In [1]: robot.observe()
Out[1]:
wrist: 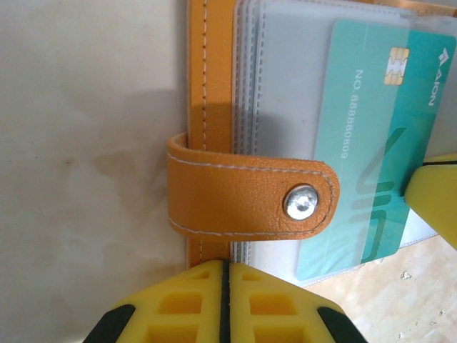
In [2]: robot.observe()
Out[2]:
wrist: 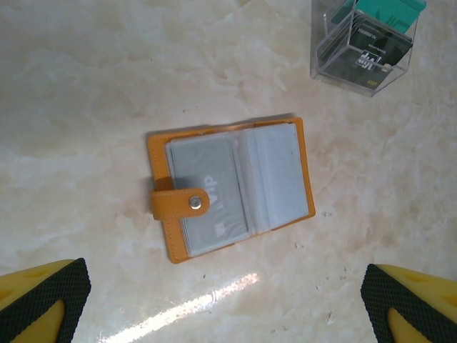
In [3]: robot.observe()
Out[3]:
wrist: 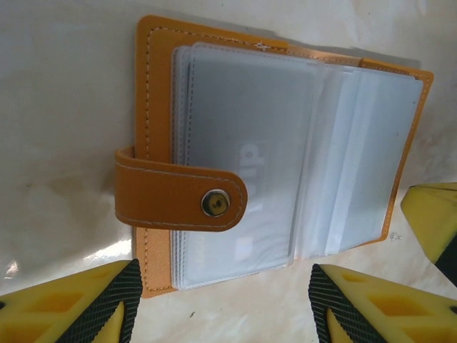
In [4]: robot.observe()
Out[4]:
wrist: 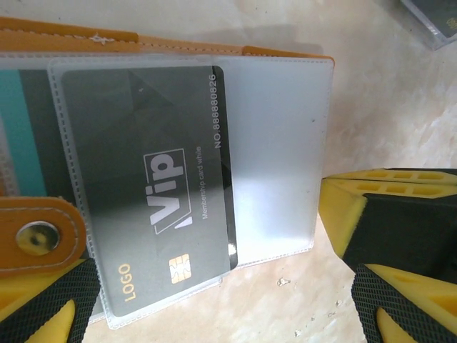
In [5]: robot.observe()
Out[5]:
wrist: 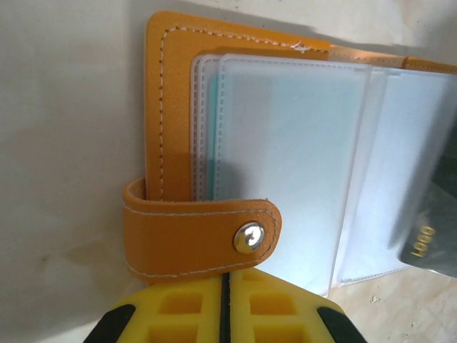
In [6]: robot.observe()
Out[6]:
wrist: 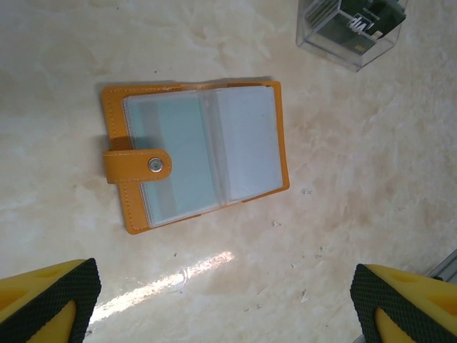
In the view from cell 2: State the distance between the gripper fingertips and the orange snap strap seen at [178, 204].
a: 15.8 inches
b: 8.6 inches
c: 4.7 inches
c
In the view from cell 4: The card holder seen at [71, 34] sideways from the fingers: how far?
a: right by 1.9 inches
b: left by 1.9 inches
b
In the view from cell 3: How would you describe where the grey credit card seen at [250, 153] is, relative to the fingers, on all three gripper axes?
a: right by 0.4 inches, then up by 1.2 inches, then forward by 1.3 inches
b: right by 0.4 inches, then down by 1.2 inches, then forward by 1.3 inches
a
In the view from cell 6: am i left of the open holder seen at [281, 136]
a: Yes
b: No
a
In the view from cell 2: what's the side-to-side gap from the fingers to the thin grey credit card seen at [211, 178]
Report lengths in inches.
left by 0.5 inches
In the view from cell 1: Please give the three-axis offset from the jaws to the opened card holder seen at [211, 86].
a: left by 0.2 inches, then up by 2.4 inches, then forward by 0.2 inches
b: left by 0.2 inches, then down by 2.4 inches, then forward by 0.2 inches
a
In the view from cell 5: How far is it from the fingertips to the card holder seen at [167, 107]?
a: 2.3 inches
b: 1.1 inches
a
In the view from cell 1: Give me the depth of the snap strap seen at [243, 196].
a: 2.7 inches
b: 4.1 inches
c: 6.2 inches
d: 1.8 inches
a
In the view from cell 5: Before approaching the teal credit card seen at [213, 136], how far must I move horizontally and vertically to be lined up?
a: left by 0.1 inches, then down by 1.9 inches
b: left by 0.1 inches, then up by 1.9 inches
b
